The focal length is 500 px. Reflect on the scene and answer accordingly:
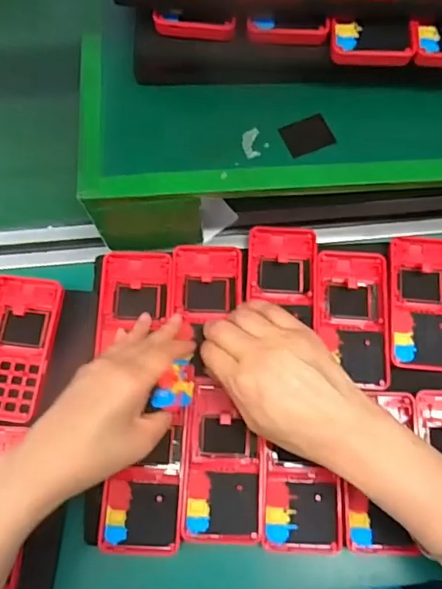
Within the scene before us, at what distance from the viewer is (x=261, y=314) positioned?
0.381 m

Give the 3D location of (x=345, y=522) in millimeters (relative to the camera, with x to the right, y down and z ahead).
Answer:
(96, 177, 381)

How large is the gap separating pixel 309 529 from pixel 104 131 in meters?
0.355

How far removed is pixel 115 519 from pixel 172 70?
365 mm

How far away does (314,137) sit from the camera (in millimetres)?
406

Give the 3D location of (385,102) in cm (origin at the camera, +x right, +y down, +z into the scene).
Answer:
(13.9, -16.1, 42.2)

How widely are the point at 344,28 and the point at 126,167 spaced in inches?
7.82

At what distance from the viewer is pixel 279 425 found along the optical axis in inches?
13.46

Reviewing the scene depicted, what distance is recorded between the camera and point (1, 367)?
0.429 metres

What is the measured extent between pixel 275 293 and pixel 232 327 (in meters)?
0.092

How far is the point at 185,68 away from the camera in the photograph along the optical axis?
0.419m

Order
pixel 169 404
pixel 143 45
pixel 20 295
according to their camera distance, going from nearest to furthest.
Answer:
1. pixel 169 404
2. pixel 143 45
3. pixel 20 295

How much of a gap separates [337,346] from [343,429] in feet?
0.339

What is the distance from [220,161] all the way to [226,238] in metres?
0.096

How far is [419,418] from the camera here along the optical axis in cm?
40.9

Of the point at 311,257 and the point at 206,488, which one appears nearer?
the point at 206,488

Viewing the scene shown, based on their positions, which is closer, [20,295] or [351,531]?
[351,531]

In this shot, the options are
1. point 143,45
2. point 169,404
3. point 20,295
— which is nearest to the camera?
point 169,404

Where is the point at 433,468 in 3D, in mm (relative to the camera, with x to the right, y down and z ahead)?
(142, 116, 327)

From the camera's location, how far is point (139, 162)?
1.329 ft

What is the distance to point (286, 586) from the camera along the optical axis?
1.466ft

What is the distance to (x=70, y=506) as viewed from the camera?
0.414 m

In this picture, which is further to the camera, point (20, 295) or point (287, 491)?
point (20, 295)
